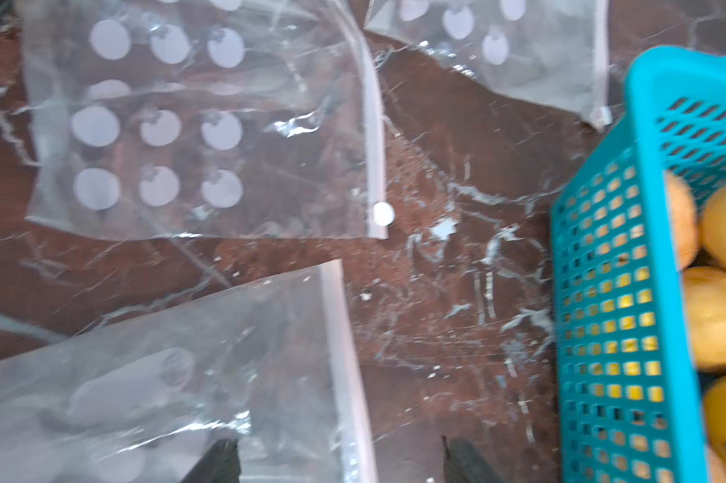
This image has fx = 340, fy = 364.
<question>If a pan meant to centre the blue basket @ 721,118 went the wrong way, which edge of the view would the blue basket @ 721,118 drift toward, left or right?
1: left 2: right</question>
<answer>2</answer>
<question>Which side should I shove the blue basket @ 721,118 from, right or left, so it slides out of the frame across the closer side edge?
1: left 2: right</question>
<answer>1</answer>
